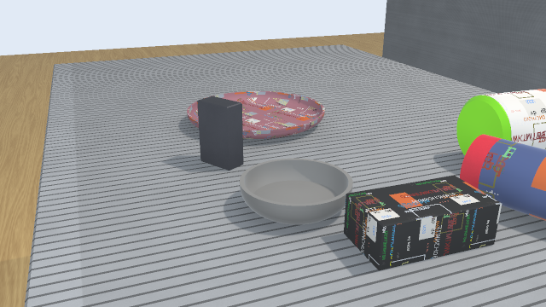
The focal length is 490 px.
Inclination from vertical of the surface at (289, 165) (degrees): 6
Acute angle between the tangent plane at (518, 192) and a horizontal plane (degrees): 87
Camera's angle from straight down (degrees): 68
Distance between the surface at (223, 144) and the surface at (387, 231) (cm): 18.8
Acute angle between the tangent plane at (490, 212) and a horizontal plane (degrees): 90
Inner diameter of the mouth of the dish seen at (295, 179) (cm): 7.8
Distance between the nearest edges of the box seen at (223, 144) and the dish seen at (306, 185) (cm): 4.3
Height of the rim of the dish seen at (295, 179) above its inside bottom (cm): 1.6
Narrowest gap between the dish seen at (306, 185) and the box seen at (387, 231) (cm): 1.1
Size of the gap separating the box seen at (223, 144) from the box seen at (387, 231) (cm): 13.9
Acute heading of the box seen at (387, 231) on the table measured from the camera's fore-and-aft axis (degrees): 70
